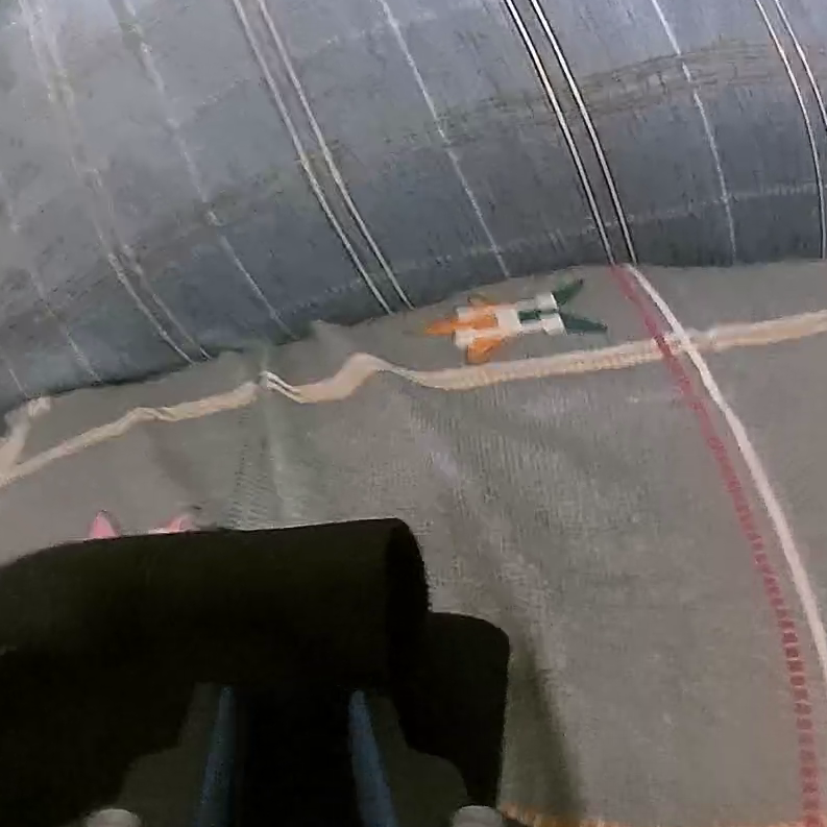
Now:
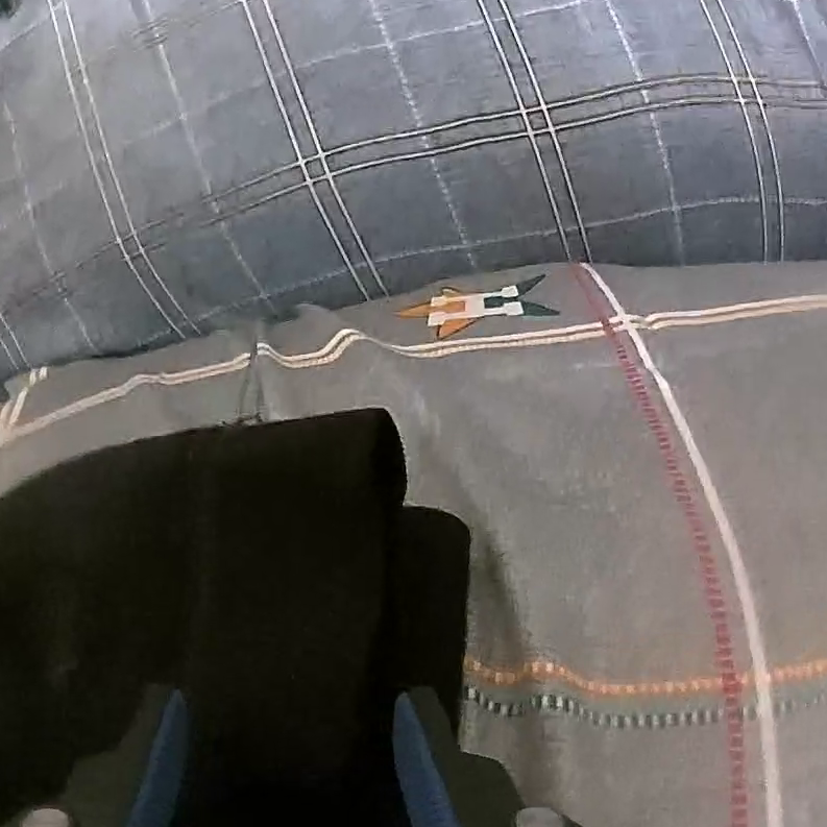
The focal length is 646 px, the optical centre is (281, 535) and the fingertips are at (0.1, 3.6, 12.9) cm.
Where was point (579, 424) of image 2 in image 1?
[637, 480]
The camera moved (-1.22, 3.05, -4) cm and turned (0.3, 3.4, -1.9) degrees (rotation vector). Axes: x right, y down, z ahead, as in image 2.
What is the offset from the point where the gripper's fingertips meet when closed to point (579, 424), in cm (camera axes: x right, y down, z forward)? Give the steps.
Match in image 1: (637, 480)
Lens distortion: too large to triangulate
Depth ≈ 23.5 cm
Right of the camera ≈ 11.8 cm
Down from the camera ≈ -4.4 cm
Offset = (right, down, depth) − fingertips = (11.8, -4.4, 23.5) − (0.1, 3.6, 12.9) = (11.7, -8.0, 10.6) cm
Between the fingers? no
